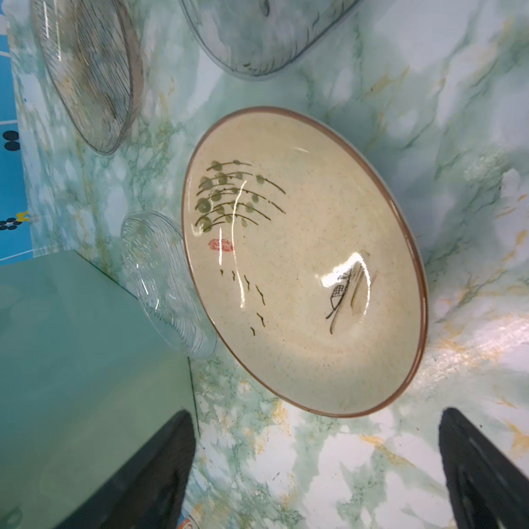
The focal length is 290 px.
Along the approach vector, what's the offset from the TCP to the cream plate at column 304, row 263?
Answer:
10.6 cm
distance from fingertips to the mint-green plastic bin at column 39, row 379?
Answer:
28.5 cm
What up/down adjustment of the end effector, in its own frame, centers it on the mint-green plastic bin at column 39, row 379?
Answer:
down: 11.3 cm
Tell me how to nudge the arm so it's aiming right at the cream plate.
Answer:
left: 0.3 cm; up: 0.1 cm
